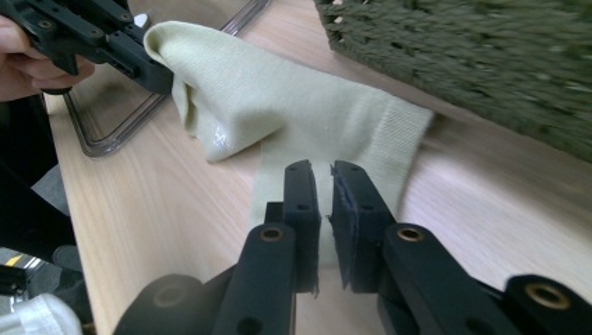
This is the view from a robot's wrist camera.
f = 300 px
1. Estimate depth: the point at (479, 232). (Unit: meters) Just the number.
0.110
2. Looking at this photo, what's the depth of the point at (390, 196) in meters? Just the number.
0.119
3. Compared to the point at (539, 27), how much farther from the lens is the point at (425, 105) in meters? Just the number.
0.058
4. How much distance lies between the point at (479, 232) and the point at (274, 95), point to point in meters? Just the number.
0.102
